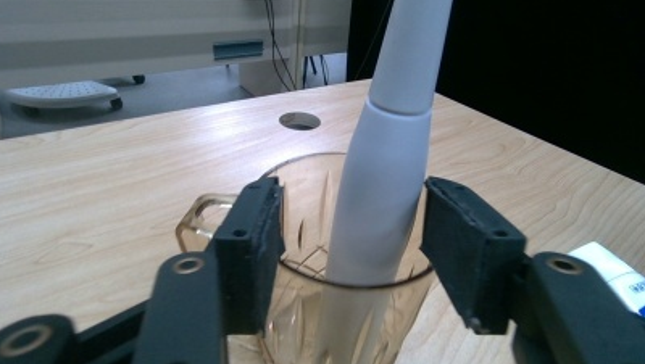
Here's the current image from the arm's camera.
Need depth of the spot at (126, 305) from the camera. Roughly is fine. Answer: About 8 in
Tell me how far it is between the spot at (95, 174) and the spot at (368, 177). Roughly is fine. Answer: About 11 in
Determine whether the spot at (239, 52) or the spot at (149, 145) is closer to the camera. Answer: The spot at (149, 145)
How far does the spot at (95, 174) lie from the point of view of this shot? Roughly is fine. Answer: About 12 in
